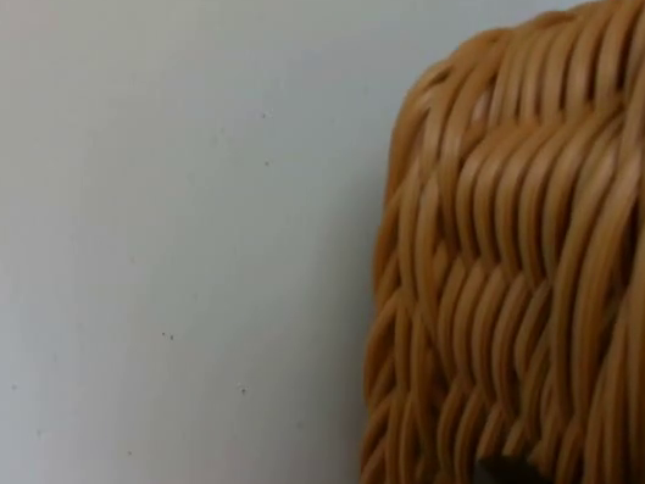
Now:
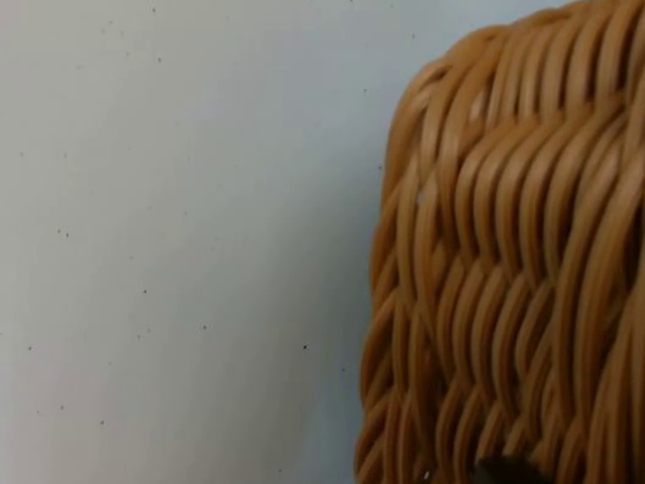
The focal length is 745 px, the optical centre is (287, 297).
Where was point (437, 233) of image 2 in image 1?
moved
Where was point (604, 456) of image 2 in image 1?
on the gripper
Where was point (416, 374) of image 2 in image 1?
moved
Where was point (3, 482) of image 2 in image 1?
out of view
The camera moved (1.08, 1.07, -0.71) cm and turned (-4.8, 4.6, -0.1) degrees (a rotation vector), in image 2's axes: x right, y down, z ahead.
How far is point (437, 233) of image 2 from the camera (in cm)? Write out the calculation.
Match in image 1: it moved, so can't triangulate
Depth: about 13.3 cm
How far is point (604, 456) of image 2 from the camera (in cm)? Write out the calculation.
Match in image 1: it moves with the camera, so can't triangulate
Depth: about 10.2 cm
